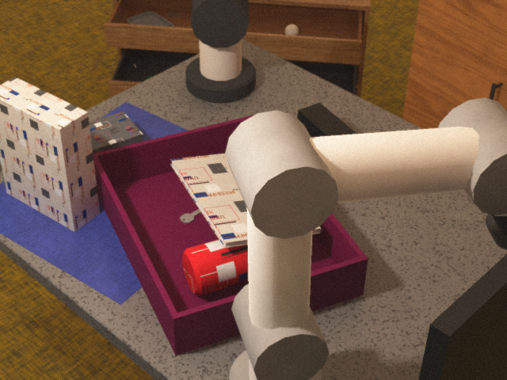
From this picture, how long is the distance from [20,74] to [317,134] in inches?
81.17

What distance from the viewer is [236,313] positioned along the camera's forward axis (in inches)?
45.45

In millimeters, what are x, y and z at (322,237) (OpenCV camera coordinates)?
(109, 74, 1433)

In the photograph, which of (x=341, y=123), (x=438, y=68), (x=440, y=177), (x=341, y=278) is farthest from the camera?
(x=438, y=68)

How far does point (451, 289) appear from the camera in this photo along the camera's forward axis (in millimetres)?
1379

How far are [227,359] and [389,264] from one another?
0.314 metres

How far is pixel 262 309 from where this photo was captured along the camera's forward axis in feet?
3.528

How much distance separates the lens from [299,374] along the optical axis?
44.31 inches

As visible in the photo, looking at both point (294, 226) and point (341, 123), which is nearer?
point (294, 226)

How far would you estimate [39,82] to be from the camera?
3342 mm

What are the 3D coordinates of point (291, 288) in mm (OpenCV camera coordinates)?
(43, 114, 1048)

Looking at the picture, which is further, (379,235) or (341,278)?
(379,235)

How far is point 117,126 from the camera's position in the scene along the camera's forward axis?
5.274 ft

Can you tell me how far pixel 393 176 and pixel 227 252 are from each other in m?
0.403

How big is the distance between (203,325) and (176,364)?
0.066 metres

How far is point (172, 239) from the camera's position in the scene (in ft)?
4.758

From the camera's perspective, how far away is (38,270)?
4.583 feet
